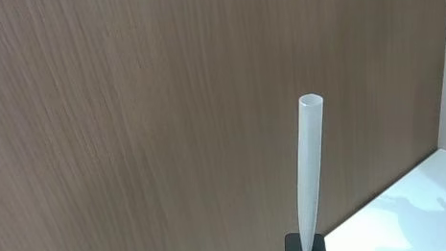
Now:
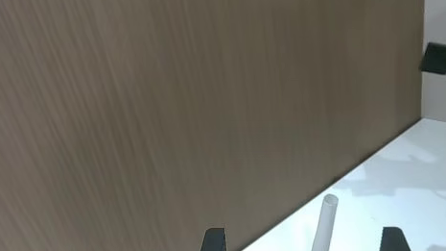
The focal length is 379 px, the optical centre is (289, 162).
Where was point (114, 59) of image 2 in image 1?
[129, 115]
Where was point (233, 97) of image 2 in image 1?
[249, 143]
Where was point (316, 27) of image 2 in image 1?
[336, 67]
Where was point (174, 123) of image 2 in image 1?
[188, 173]
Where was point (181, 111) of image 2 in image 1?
[196, 160]
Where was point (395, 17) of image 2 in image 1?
[417, 51]
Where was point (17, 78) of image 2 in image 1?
[31, 141]
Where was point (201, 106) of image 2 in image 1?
[216, 154]
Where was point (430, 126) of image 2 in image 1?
out of view
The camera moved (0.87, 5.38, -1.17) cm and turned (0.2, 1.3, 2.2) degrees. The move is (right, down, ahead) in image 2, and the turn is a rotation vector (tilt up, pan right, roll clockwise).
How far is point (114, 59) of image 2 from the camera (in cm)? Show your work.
In image 1: (129, 115)
Lens distortion: small
Without the rotation = (129, 115) rotated by (-0.2, -1.3, -2.2) degrees = (117, 122)
Disparity in y = 122 − 59 = 63 px
Pixels from centre = 122 − 162 = -40 px
Depth = (focal length × move down − pixels from centre × move ahead) / disparity = (379 × 5.38 − (-40) × (-1.17)) / 63 = (2039.02 − 46.8) / 63 = 1992.22 / 63 = 31.6 cm
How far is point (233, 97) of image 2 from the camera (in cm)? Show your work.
In image 1: (249, 143)
Lens distortion: small
Without the rotation = (249, 143) rotated by (-0.2, -1.3, -2.2) degrees = (240, 146)
Disparity in y = 146 − 97 = 49 px
Pixels from centre = 146 − 162 = -16 px
Depth = (focal length × move down − pixels from centre × move ahead) / disparity = (379 × 5.38 − (-16) × (-1.17)) / 49 = (2039.02 − 18.72) / 49 = 2020.3 / 49 = 41.2 cm
